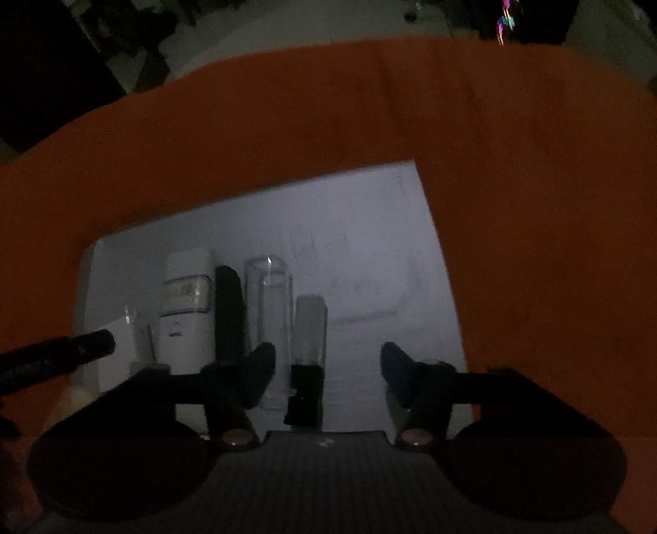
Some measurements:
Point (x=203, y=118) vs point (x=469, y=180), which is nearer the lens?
point (x=469, y=180)
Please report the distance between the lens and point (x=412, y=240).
0.243 meters
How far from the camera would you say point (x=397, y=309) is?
0.229 meters
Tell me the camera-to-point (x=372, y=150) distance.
0.299 meters
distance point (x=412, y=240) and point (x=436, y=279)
0.038 meters
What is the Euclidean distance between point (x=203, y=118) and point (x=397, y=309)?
0.352 meters
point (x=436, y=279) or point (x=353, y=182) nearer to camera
point (x=436, y=279)
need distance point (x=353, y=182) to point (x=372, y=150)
0.062 meters
